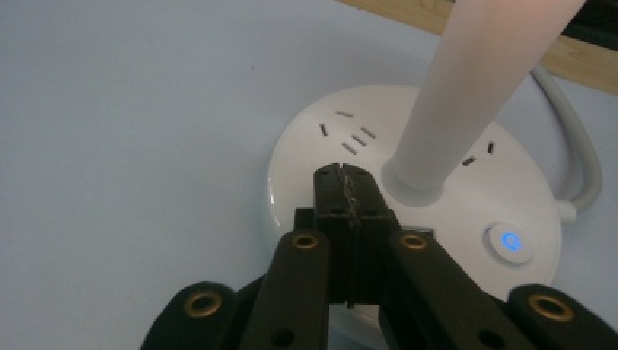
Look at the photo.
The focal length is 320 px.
Prompt: Measure how far pixel (19, 274) and the power button at (510, 242) are from each other. Round it.
Response: Approx. 19 cm.

Prompt: Depth reading at pixel (136, 99)? Round it.
Response: Approx. 18 cm.

Prompt: How far is pixel (118, 94) located from pixel (232, 78)? Round it.
Response: Approx. 7 cm.

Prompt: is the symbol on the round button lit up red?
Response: No, the lit symbol is blue.

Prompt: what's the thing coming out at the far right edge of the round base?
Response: It's a light grey or white cable.

Prompt: What's the distance from my viewpoint to the power button at (510, 242)? Round it.
Response: Approx. 11 cm.

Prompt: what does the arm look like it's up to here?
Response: Possibly operating a white device

